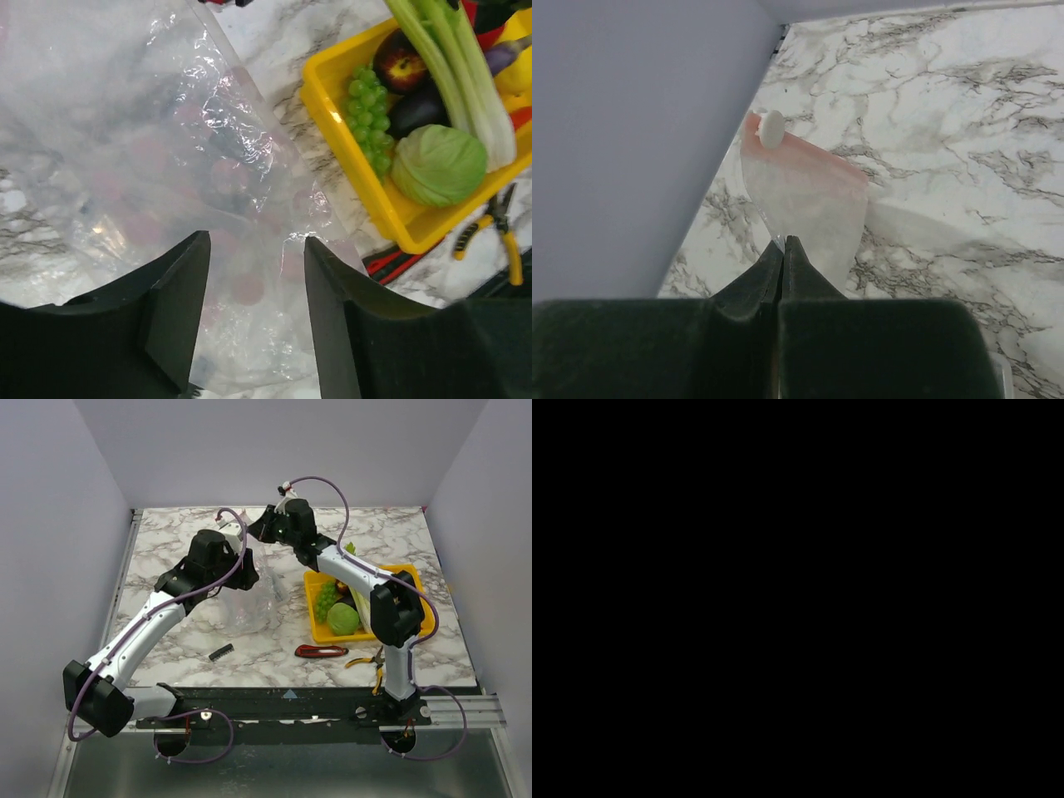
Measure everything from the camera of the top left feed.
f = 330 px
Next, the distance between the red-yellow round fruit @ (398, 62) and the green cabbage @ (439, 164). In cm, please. 13
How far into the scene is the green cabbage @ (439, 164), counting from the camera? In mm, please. 348
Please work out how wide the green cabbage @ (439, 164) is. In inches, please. 4
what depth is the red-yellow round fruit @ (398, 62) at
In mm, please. 376
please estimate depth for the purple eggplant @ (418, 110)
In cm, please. 40
